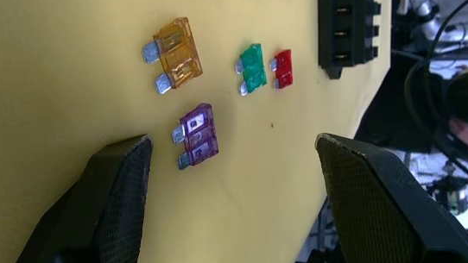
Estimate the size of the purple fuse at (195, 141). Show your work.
Real size: about 1.7 cm
Opposite edges: (190, 111), (199, 162)
Size in pixels = sqrt((199 - 190)^2 + (162 - 111)^2) = 52 px
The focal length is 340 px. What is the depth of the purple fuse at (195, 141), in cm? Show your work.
Distance from the camera = focal length * real size / size in pixels = 340 * 1.7 / 52 = 11.1 cm
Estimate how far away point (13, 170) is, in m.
0.067
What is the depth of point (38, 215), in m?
0.072
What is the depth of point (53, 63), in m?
0.072
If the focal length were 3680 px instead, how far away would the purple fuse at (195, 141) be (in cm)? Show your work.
Distance from the camera = focal length * real size / size in pixels = 3680 * 1.7 / 52 = 120.3 cm
